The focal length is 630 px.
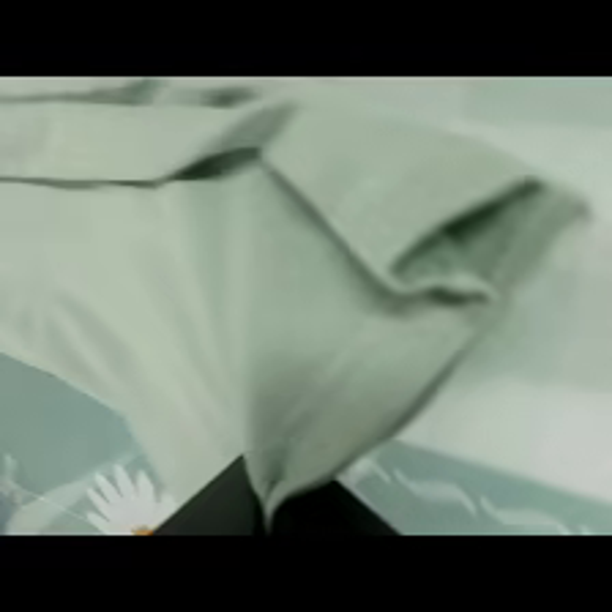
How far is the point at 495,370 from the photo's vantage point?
8.37 inches

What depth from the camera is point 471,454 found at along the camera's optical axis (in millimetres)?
237

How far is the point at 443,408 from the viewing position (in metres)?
0.232

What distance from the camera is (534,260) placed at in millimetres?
184

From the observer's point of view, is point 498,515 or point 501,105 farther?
point 498,515

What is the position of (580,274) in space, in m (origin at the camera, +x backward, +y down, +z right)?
(-0.179, -0.019, 0.090)

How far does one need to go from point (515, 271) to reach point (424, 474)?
9.9 centimetres

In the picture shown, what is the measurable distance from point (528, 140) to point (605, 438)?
10.0cm

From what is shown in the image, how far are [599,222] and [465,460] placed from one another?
0.105m

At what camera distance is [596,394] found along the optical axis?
0.198 m

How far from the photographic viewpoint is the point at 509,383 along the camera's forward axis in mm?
213

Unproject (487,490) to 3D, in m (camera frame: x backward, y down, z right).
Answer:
(-0.240, 0.058, 0.085)

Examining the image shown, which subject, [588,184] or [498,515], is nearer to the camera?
[588,184]

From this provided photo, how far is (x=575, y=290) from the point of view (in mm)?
183

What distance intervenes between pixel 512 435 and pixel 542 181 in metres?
0.093

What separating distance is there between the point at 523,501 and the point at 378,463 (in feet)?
0.189

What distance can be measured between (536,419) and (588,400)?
0.019m

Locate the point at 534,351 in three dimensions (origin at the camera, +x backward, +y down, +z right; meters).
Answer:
(-0.201, 0.004, 0.086)

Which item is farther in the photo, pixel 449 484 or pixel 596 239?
pixel 449 484

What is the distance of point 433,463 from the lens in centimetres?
24.8

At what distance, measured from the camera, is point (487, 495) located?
9.50 inches
